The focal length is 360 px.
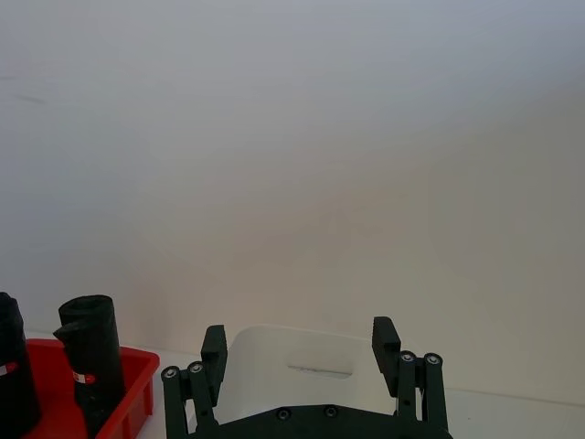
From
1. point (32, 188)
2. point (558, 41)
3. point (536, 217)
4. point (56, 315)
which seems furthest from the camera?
point (56, 315)

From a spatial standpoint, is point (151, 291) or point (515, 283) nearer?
point (515, 283)

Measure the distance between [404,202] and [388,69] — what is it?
152mm

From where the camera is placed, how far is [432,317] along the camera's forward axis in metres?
0.47

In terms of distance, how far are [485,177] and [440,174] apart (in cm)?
5.1

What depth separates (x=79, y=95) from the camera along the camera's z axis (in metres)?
0.44

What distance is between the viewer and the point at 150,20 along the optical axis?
1.336 ft

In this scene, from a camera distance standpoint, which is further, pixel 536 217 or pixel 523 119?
pixel 536 217

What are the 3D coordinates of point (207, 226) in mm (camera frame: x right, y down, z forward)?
(-109, 8, 471)

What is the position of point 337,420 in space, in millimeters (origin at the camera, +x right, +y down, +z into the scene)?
(14, 60, 107)

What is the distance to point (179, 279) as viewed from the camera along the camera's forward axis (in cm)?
50.0

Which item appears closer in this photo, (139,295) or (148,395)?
(148,395)

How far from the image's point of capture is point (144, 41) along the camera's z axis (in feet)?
1.36

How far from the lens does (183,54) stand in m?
0.41

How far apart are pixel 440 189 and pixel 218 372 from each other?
0.36m

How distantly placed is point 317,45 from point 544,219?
329 mm

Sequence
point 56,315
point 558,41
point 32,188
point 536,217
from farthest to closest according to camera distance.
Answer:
point 56,315 > point 32,188 > point 536,217 > point 558,41

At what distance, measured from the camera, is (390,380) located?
141mm

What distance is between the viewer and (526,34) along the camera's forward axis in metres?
0.37

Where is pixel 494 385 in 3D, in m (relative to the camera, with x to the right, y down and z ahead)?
(0.279, 0.227, 0.489)

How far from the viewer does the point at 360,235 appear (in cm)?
44.9

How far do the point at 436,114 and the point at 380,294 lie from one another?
0.757 ft

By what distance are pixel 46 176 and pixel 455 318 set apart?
1.886 ft
